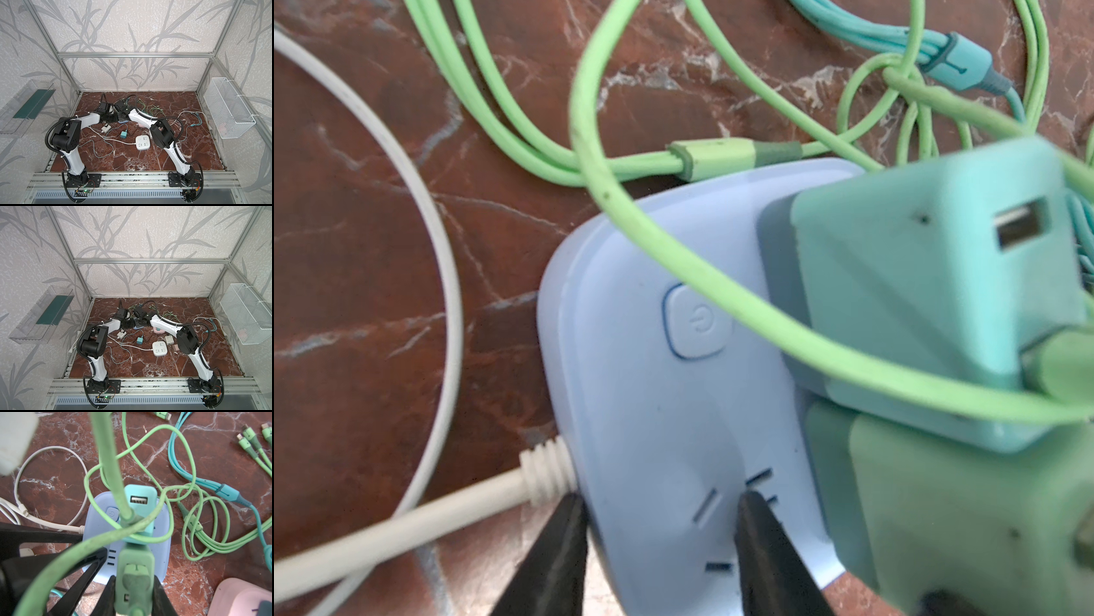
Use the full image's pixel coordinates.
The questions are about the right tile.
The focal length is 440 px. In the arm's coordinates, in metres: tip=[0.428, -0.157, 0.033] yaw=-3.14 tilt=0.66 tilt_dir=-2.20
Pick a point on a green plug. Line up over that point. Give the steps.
Green plug: at (971, 523)
Where the gripper would land: (657, 522)
Error right in the image ≈ 0.033 m
Error up in the image ≈ 0.012 m
Image right, in the arm's axes = (cos(yaw), sin(yaw)) = (cos(-3.14), sin(-3.14)) = (-1.000, -0.002)
Image up, in the arm's axes = (-sin(yaw), cos(yaw)) = (0.002, -1.000)
Move = error right × image right + error up × image up = 0.033 × (-1.000, -0.002) + 0.012 × (0.002, -1.000) = (-0.033, -0.012) m
New position = tip + move = (0.428, -0.157) + (-0.033, -0.012) = (0.395, -0.169) m
Distance to move = √((-0.033)² + (-0.012)²) = 0.035 m
Already lined up (within 0.02 m)? 0.035 ≥ 0.02, so no
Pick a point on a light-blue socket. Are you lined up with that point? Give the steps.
Light-blue socket: at (633, 366)
Where the gripper would land: (657, 522)
Error right in the image ≈ -0.008 m
Error up in the image ≈ 0.032 m
Image right, in the arm's axes = (cos(yaw), sin(yaw)) = (cos(-3.14), sin(-3.14)) = (-1.000, -0.002)
Image up, in the arm's axes = (-sin(yaw), cos(yaw)) = (0.002, -1.000)
Move = error right × image right + error up × image up = -0.008 × (-1.000, -0.002) + 0.032 × (0.002, -1.000) = (0.008, -0.032) m
New position = tip + move = (0.428, -0.157) + (0.008, -0.032) = (0.436, -0.189) m
Distance to move = √(0.008² + (-0.032)²) = 0.033 m
Lined up (within 0.02 m)? 0.033 ≥ 0.02, so no
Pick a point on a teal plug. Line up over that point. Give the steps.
Teal plug: at (931, 272)
Where the gripper would land: (657, 522)
Error right in the image ≈ 0.024 m
Error up in the image ≈ 0.048 m
Image right, in the arm's axes = (cos(yaw), sin(yaw)) = (cos(-3.14), sin(-3.14)) = (-1.000, -0.002)
Image up, in the arm's axes = (-sin(yaw), cos(yaw)) = (0.002, -1.000)
Move = error right × image right + error up × image up = 0.024 × (-1.000, -0.002) + 0.048 × (0.002, -1.000) = (-0.024, -0.048) m
New position = tip + move = (0.428, -0.157) + (-0.024, -0.048) = (0.404, -0.205) m
Distance to move = √((-0.024)² + (-0.048)²) = 0.054 m
Already lined up (within 0.02 m)? 0.054 ≥ 0.02, so no
